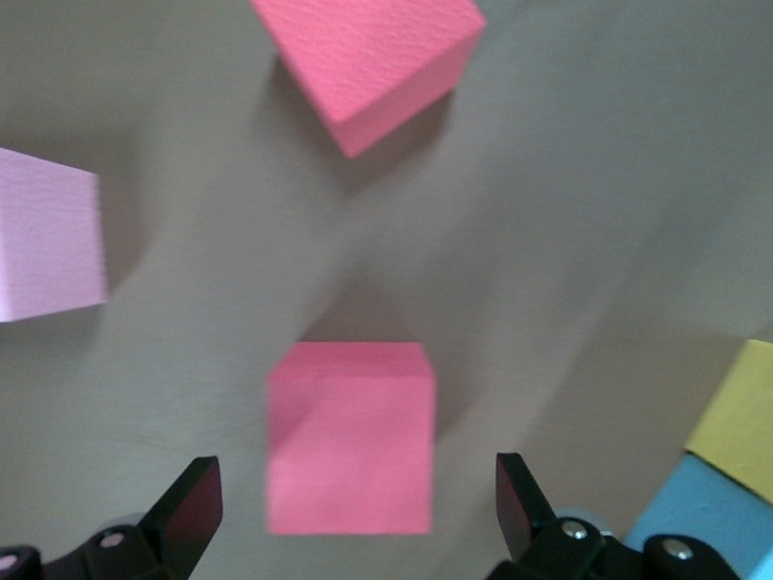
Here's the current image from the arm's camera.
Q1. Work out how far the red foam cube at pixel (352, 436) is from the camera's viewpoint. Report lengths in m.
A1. 0.164 m

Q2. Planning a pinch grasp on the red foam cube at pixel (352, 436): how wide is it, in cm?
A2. 5.8 cm

